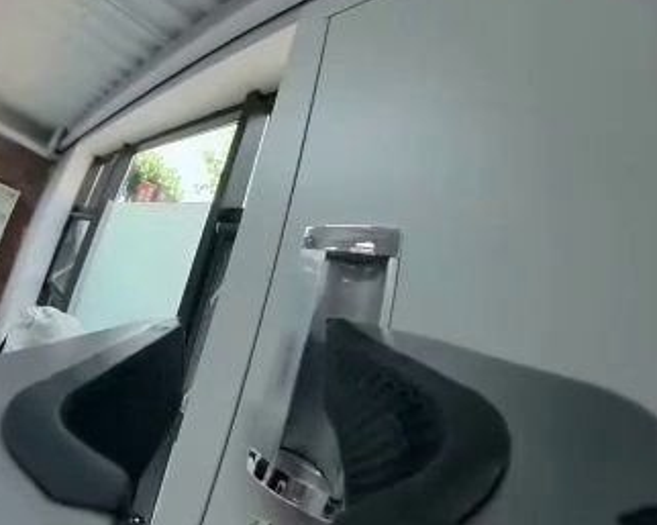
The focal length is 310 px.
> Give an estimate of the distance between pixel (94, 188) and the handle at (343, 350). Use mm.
approx. 3475 millimeters
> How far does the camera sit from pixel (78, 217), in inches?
approx. 97.3 inches
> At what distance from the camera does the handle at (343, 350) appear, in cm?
approx. 9.3 centimeters
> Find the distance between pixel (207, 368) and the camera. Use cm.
approx. 14.1 centimeters
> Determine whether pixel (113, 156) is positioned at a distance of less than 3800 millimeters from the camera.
yes
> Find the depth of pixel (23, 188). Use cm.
approx. 257.6 centimeters
